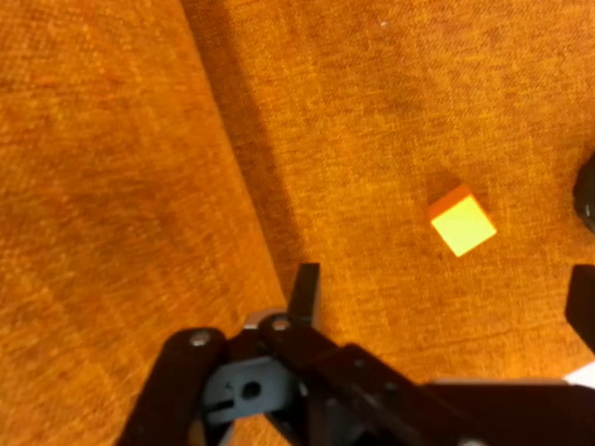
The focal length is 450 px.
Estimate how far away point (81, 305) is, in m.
0.143
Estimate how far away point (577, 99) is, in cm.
23.8
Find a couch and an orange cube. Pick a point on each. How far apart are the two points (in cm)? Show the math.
Couch: pixel (362, 124), depth: about 24.8 cm
Orange cube: pixel (463, 224), depth: about 23.5 cm
Gap in the image plane: about 7.6 cm
Depth gap = 24.8 - 23.5 = 1.3 cm
Total distance = sqrt(gap in the image plane^2 + depth gap^2) = sqrt(7.6^2 + 1.3^2) = 7.7 cm
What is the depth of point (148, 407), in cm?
8.6
